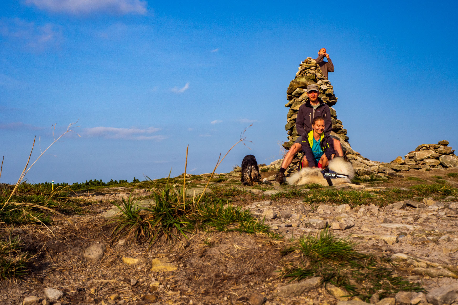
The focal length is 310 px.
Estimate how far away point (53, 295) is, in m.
2.672
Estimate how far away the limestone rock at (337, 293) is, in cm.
243.9
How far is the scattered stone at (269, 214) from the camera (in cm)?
434.4
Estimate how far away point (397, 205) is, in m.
5.191
